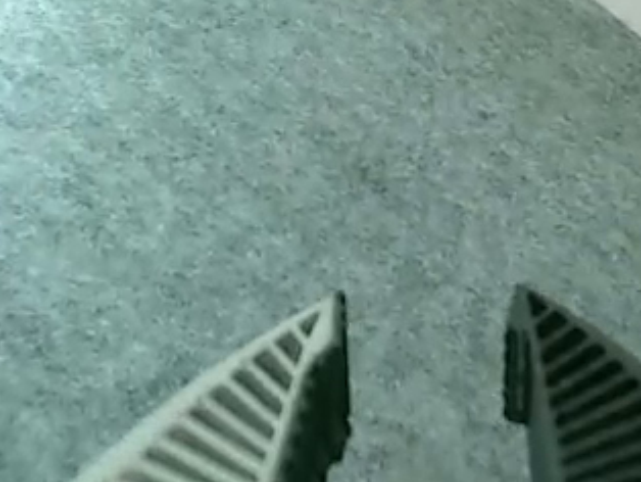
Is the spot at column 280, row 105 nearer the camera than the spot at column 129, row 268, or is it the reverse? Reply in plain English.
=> Of the spot at column 280, row 105 and the spot at column 129, row 268, the one in front from the camera's view is the spot at column 129, row 268.
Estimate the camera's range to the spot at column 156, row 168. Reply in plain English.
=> The estimated depth of the spot at column 156, row 168 from the camera is 28 cm.
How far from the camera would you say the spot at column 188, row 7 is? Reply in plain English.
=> From the viewpoint of this photo, the spot at column 188, row 7 is 33 cm away.
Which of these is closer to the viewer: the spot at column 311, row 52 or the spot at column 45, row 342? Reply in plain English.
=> Weighing the spot at column 311, row 52 against the spot at column 45, row 342 for camera distance, the nearer is the spot at column 45, row 342.
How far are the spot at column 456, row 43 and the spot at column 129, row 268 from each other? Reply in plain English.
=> Going straight from the spot at column 456, row 43 to the spot at column 129, row 268 covers 18 cm.
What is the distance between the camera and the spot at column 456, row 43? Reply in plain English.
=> Measured from the camera, the spot at column 456, row 43 is 37 cm away.
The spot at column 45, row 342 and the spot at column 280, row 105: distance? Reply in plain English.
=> From the spot at column 45, row 342 to the spot at column 280, row 105 it is 12 cm.
